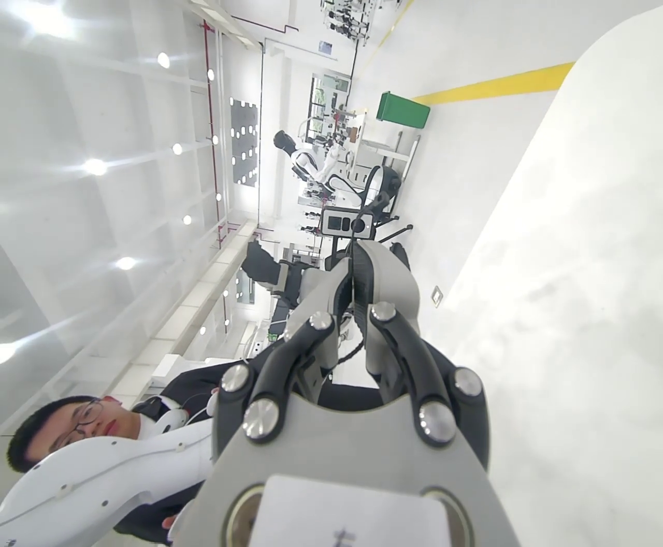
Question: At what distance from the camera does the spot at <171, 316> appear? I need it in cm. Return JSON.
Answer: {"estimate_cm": 551.9}

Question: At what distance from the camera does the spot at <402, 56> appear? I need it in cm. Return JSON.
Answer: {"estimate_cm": 335.2}

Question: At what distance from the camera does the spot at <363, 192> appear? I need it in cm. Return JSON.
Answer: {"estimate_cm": 293.1}

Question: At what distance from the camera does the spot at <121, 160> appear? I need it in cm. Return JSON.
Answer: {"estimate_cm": 394.1}

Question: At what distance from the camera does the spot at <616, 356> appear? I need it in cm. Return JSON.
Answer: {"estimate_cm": 21.3}

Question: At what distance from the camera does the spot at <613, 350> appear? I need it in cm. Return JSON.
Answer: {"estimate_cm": 21.6}

